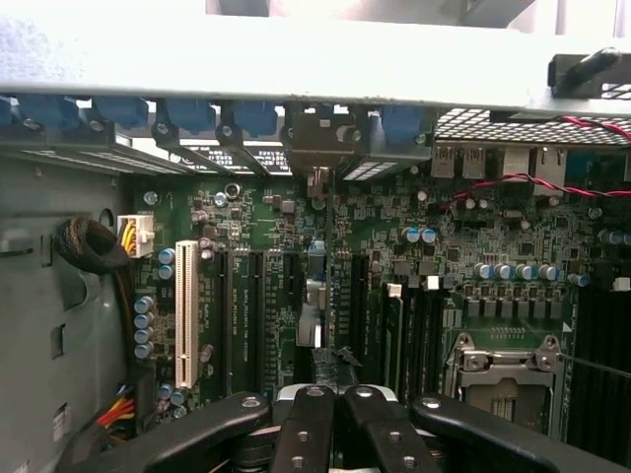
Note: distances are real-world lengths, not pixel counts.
dist the spot at pixel 85,398 to the spot at pixel 381,229? No need to be exact.
19cm
How far is the spot at pixel 134,233 from me, looking through this camera? No need to be exact.
21cm
I'd like the distance from the camera to the spot at pixel 140,374. No need to be exact.
22cm
From the camera's point of view, is the spot at pixel 85,398 or the spot at pixel 226,28 farther away?
The spot at pixel 85,398
whats closer to the camera the spot at pixel 607,41 or the spot at pixel 224,251
The spot at pixel 607,41
Kindly provide the distance between the spot at pixel 224,251 and the spot at pixel 140,374. No need to be exact.
9cm
What's the distance to the spot at pixel 381,229 from the camera position? No need to be exact.
24cm
what's the real distance the spot at pixel 134,233 to the spot at pixel 607,41
No need to be exact.
21cm
